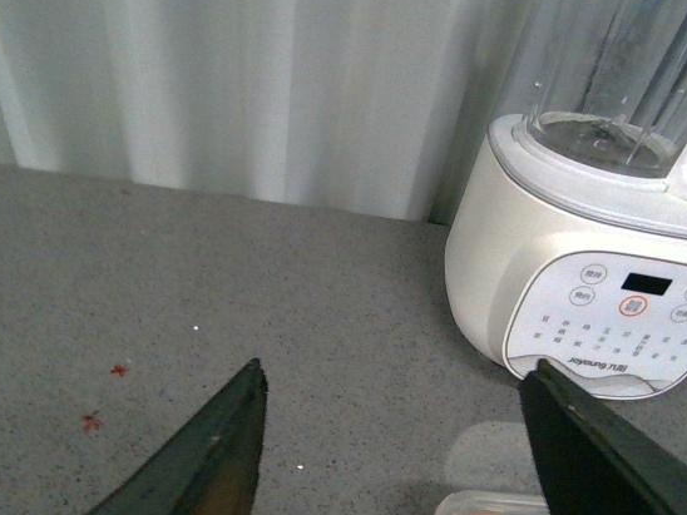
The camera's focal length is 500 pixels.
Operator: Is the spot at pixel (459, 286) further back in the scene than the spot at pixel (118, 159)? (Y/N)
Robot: N
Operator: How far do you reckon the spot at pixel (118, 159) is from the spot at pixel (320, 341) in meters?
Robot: 0.363 m
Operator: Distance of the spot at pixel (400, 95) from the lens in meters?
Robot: 0.553 m
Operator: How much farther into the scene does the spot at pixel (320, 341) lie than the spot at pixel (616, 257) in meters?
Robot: 0.110 m
